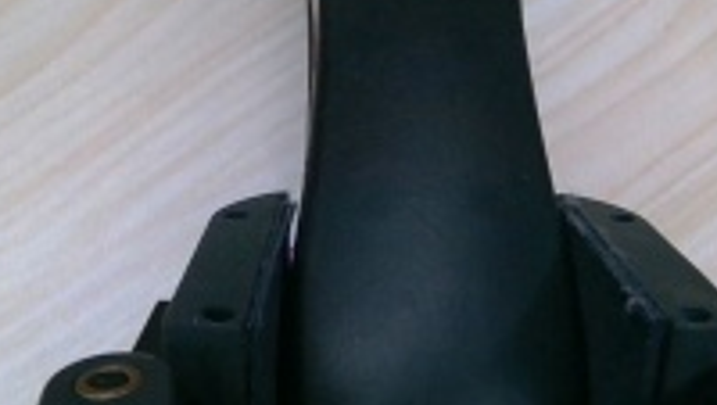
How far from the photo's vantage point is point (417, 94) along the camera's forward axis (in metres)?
0.110

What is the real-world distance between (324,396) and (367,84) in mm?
47

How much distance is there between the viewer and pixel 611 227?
100mm

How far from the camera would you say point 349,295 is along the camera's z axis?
0.093 metres

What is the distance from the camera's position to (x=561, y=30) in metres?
0.220

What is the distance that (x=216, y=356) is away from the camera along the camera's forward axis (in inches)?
3.10

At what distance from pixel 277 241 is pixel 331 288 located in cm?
1.1

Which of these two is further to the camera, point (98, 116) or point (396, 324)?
point (98, 116)

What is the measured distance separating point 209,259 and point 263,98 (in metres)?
0.121

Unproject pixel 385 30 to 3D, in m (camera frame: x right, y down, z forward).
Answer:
(0.004, -0.026, 0.122)

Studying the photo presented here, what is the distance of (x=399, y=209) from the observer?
0.098 metres

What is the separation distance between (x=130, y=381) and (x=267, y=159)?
130 mm

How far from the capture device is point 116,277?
0.616 feet

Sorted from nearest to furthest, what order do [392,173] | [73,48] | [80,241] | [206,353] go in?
1. [206,353]
2. [392,173]
3. [80,241]
4. [73,48]

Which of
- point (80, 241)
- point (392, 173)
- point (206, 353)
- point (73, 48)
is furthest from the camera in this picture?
point (73, 48)

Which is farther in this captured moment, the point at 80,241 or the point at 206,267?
the point at 80,241

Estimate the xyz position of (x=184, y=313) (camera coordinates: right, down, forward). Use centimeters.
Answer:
(-1.8, 1.2, 8.1)

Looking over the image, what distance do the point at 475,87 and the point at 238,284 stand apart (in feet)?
0.156

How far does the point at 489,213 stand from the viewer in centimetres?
9.9

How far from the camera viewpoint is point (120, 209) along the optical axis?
7.69 inches

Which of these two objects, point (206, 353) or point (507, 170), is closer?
point (206, 353)

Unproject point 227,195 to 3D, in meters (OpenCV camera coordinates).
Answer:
(-0.033, -0.002, 0.197)
